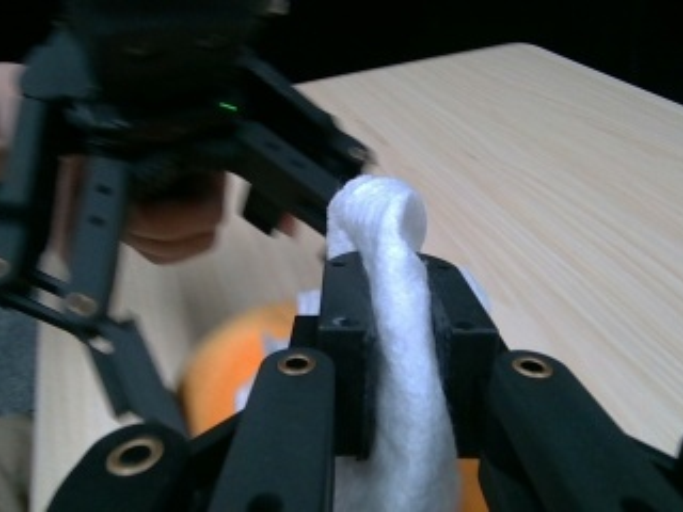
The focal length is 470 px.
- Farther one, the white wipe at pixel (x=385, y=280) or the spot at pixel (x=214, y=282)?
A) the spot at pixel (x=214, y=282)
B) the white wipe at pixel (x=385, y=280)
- A)
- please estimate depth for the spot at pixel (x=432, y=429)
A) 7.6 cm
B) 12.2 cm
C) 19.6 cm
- A)
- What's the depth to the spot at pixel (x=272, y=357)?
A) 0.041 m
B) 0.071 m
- B)
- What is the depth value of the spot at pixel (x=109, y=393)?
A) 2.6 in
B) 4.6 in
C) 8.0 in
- B)
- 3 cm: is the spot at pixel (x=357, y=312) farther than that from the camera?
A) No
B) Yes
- B)
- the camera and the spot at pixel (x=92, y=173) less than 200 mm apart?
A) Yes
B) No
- A)
